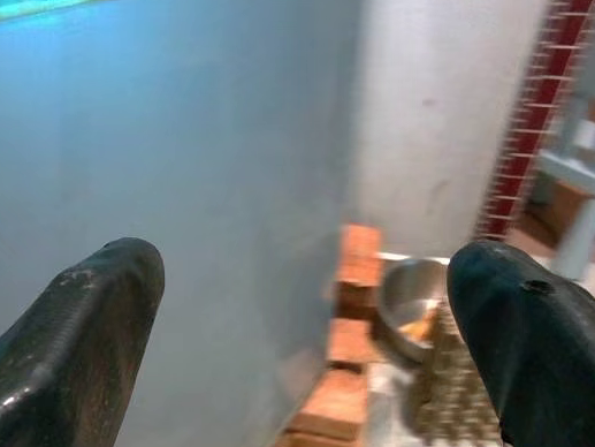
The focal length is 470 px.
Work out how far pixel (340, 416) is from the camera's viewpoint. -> 0.726 metres.
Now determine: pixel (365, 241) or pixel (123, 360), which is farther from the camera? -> Pixel (365, 241).
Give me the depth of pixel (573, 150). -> 1.138 metres.
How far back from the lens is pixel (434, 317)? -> 0.797 metres.
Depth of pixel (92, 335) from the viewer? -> 0.065 metres.
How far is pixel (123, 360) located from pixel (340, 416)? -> 0.712 metres.
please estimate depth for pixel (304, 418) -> 0.741 metres.
